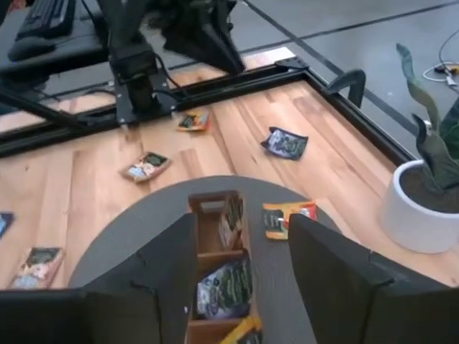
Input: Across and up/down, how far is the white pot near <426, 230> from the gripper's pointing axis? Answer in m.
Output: right 0.232 meters; down 0.131 meters
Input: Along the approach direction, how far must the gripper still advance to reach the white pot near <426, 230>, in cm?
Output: about 21.5 centimeters
